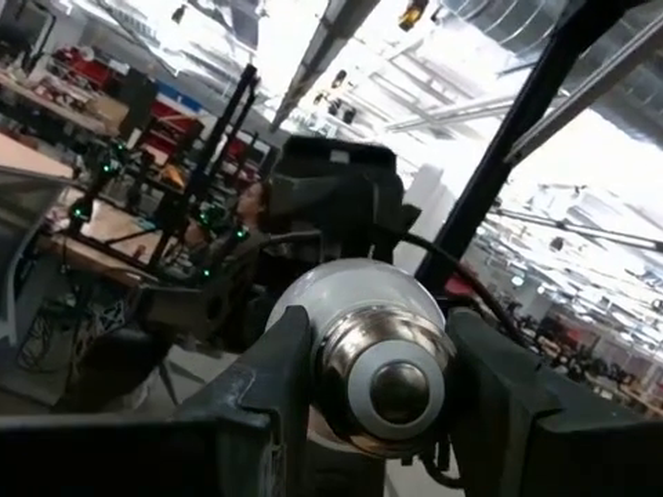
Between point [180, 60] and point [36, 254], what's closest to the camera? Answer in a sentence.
In the depth comparison of point [180, 60] and point [36, 254], the closer one is point [36, 254].
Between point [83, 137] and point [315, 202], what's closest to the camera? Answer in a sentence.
In the depth comparison of point [83, 137] and point [315, 202], the closer one is point [315, 202].
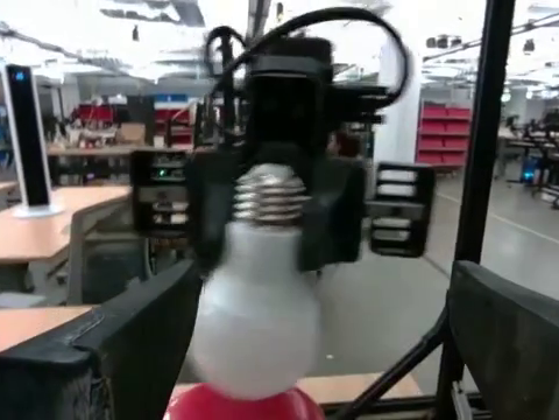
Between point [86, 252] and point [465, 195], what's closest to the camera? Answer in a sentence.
In the depth comparison of point [86, 252] and point [465, 195], the closer one is point [465, 195].
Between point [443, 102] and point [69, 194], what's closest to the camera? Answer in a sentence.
In the depth comparison of point [443, 102] and point [69, 194], the closer one is point [69, 194].
